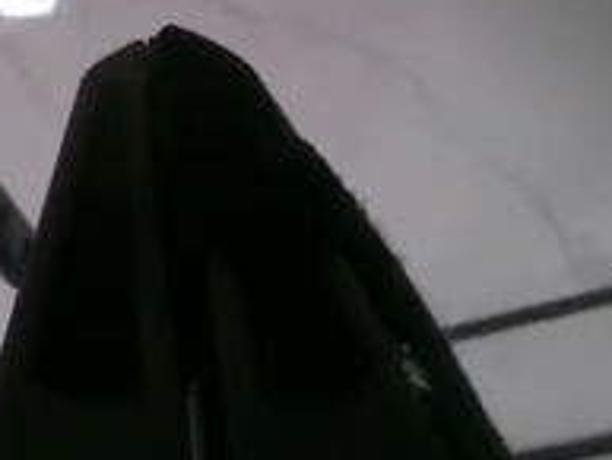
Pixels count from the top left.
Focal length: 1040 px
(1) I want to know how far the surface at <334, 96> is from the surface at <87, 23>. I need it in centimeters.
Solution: Just about 40.6 centimeters.
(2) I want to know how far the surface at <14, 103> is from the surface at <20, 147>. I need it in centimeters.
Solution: Just about 8.1 centimeters.
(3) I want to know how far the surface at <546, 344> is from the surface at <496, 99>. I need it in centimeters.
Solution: Just about 33.4 centimeters.
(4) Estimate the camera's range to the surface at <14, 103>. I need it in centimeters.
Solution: Its depth is about 151.6 centimeters.
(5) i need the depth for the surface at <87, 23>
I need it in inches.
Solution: Maybe 61.4 inches.
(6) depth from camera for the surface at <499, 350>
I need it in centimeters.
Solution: About 130.4 centimeters from the camera.
